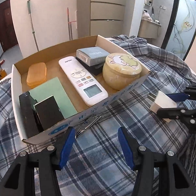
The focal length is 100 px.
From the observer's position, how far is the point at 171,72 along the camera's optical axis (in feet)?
0.867

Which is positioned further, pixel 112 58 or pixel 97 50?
pixel 97 50

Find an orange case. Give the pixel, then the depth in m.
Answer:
[37, 74], 0.171 m

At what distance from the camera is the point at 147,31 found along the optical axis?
58.91 inches

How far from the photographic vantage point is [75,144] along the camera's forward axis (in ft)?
0.412

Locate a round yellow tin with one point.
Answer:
(121, 73)

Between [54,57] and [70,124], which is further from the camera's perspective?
[54,57]

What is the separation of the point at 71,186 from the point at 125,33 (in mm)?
1934

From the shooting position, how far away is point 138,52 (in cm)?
28.4

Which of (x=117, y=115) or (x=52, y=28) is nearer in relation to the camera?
(x=117, y=115)

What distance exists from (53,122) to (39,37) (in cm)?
154.7

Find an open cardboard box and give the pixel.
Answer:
(112, 100)

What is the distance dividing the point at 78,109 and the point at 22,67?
17.3 centimetres

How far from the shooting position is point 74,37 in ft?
4.543

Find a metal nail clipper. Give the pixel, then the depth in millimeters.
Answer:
(88, 124), 145 millimeters

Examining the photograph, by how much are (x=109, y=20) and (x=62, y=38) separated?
0.765 m

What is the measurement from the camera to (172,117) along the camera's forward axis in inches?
4.84

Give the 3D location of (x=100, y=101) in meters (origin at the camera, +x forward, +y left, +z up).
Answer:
(0.126, -0.003, -0.005)

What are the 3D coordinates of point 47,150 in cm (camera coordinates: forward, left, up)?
(6.6, 4.2, -4.3)

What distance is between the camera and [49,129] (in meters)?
0.098

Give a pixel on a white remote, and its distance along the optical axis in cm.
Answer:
[82, 81], 17.3 cm

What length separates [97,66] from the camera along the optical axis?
19.5 centimetres

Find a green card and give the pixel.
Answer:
[54, 95]
